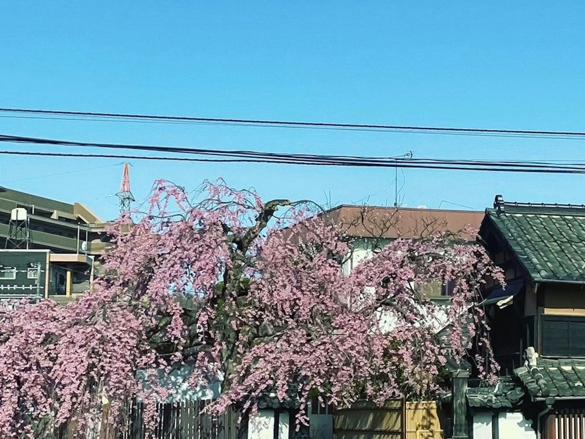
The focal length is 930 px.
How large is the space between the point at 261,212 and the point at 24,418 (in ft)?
21.4

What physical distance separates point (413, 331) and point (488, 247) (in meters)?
5.29

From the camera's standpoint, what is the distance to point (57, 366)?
734 inches

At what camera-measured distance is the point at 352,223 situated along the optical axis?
2838cm

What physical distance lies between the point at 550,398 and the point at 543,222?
5.95 m

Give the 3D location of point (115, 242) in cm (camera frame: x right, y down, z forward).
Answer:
(-392, 52, 2066)

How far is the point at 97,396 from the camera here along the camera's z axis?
747 inches

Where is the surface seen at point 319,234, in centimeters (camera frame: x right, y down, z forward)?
(62, 34, 2090)

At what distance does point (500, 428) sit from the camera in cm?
2091

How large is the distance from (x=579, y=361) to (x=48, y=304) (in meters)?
12.3

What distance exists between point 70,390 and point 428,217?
28552mm

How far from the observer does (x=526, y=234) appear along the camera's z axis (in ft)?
77.1

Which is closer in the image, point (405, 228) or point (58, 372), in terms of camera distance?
point (58, 372)

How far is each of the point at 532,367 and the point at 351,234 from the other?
1687 cm

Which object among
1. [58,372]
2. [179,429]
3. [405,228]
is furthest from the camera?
[405,228]

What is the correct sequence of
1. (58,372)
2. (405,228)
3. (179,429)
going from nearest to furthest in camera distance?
(58,372), (179,429), (405,228)

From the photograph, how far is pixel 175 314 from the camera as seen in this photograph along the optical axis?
19.1 meters

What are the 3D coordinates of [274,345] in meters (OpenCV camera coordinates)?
(-0.37, 2.65, 19.31)

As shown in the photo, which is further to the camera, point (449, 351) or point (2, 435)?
point (449, 351)

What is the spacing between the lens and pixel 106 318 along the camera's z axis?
63.0 ft

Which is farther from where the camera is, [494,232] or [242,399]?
[494,232]

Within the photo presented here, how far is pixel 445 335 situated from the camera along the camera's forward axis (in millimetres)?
22874

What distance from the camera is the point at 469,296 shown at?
22941 millimetres
